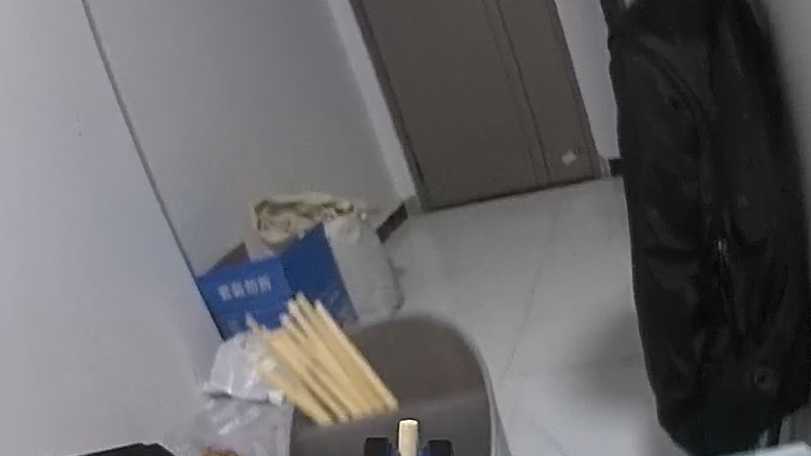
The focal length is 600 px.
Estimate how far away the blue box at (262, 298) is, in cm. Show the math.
Physical size ≈ 35.7 cm
Endpoints: (213, 317), (339, 271)
Size in the image = √((339 - 213)² + (317 - 271)²) = 134 px
Depth = focal length × physical size / size in the image = 600 × 35.7 / 134 = 159.9 cm
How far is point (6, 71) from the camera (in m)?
1.022
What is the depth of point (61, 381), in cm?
110.3
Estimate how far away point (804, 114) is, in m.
0.355
